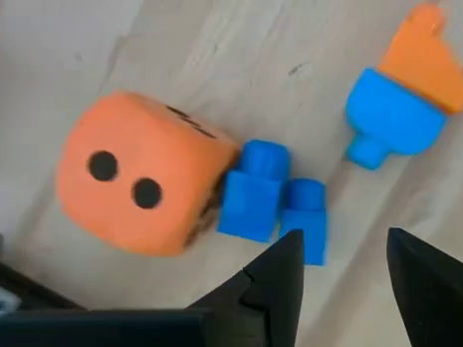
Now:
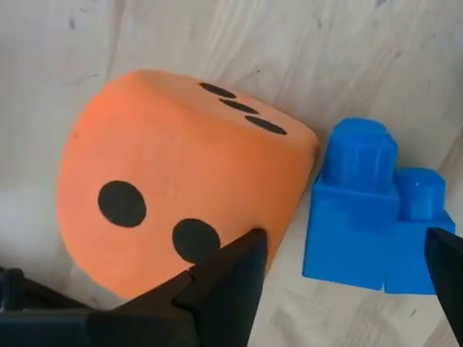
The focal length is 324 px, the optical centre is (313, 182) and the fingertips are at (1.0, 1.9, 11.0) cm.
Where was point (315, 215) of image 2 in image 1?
[229, 190]
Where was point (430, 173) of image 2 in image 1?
[317, 180]
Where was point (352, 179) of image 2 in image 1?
[255, 171]
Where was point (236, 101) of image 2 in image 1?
[190, 119]
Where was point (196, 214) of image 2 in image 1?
[151, 178]
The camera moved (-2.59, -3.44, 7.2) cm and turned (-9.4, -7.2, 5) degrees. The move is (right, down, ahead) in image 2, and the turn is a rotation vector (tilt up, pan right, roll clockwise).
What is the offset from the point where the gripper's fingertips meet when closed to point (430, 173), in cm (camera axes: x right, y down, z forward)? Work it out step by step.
Match in image 1: (317, 180)
Lens distortion: small
With the camera's turn undone = (317, 180) rotated by (9.4, 7.2, -5) degrees = (356, 124)
Shift in x = 356 - 430 = -74 px
Pixels from centre = 356 - 313 = 43 px
Depth = (focal length * move right - pixels from centre * move ahead) / shift = (324 * (-2.59) - 43 * 7.2) / (-74) = (-839.16 - 309.6) / (-74) = -1148.76 / (-74) = 15.5 cm
Right of the camera = (x - centre x) * depth / focal length = (430 - 313) * 15.5 / 324 = 5.6 cm
Down from the camera = (y - centre y) * depth / focal length = (173 - 182) * 15.5 / 324 = -0.4 cm
From the fingertips = (right, down, depth) - fingertips = (5.6, -0.4, 15.5) - (1.0, 1.9, 11.0) = (4.6, -2.3, 4.5) cm
Is that point where the fingertips would close? no
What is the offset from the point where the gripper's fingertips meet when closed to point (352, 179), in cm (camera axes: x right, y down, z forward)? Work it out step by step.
Match in image 1: (255, 171)
Lens distortion: small
With the camera's turn undone = (255, 171) rotated by (9.4, 7.2, -5) degrees = (293, 121)
Shift in x = 293 - 352 = -59 px
Pixels from centre = 293 - 313 = -20 px
Depth = (focal length * move right - pixels from centre * move ahead) / shift = (324 * (-2.59) - (-20) * 7.2) / (-59) = (-839.16 - (-144)) / (-59) = -695.16 / (-59) = 11.8 cm
Right of the camera = (x - centre x) * depth / focal length = (352 - 313) * 11.8 / 324 = 1.4 cm
Down from the camera = (y - centre y) * depth / focal length = (179 - 182) * 11.8 / 324 = -0.1 cm
From the fingertips = (right, down, depth) - fingertips = (1.4, -0.1, 11.8) - (1.0, 1.9, 11.0) = (0.4, -2.0, 0.8) cm
Is that point where the fingertips would close? maybe
